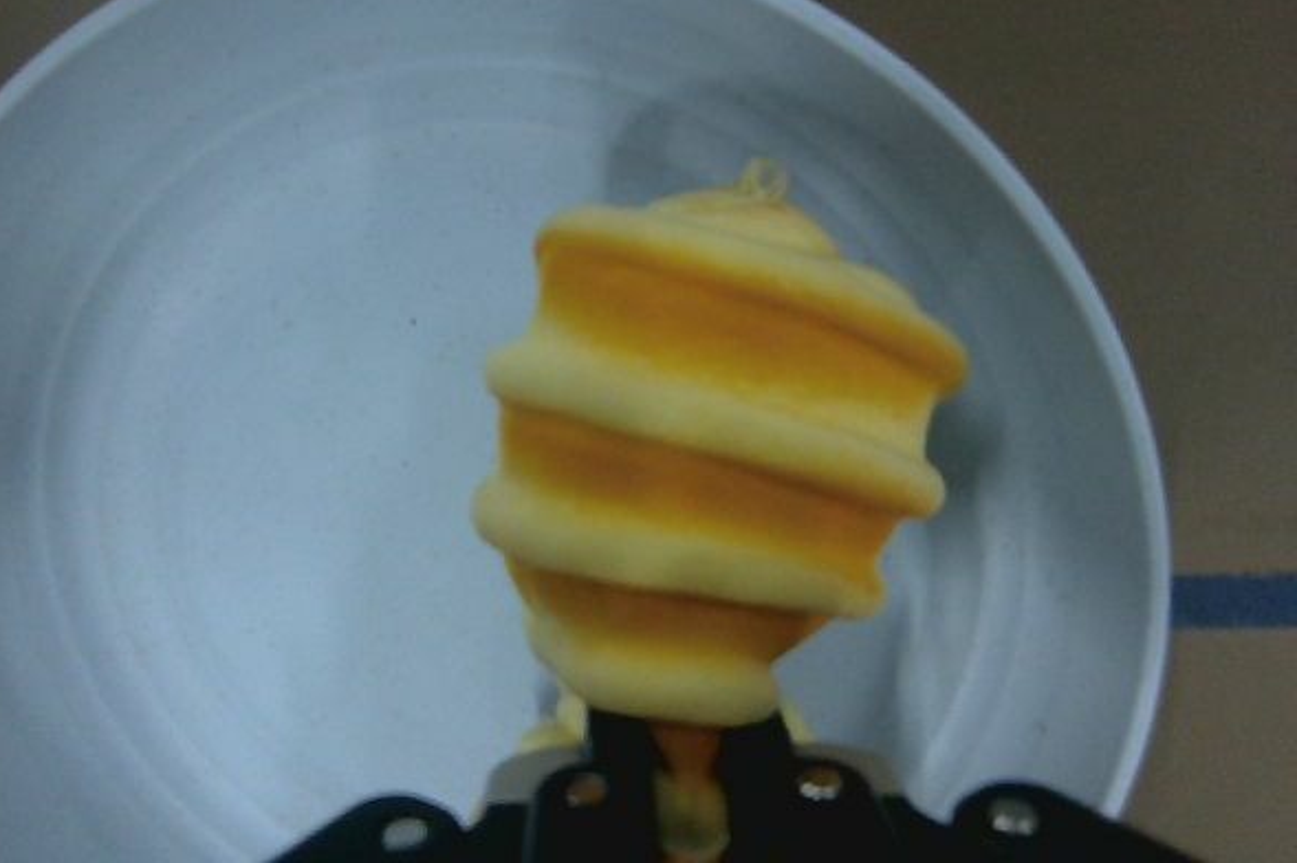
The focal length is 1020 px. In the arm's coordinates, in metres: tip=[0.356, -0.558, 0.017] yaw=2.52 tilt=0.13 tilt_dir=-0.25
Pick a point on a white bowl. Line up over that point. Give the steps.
White bowl: pixel (208, 278)
Going straight down, the gripper lands at: (677, 648)
Error right in the image ≈ -0.077 m
Error up in the image ≈ 0.067 m
Image right, in the arm's axes = (cos(yaw), sin(yaw)) = (cos(2.52), sin(2.52)) = (-0.813, 0.582)
Image up, in the arm's axes = (-sin(yaw), cos(yaw)) = (-0.582, -0.813)
Move = error right × image right + error up × image up = -0.077 × (-0.813, 0.582) + 0.067 × (-0.582, -0.813) = (0.024, -0.099) m
New position = tip + move = (0.356, -0.558) + (0.024, -0.099) = (0.380, -0.657) m
Distance to move = √(0.024² + (-0.099)²) = 0.102 m
Already lined up (within 0.02 m)? 0.102 ≥ 0.02, so no
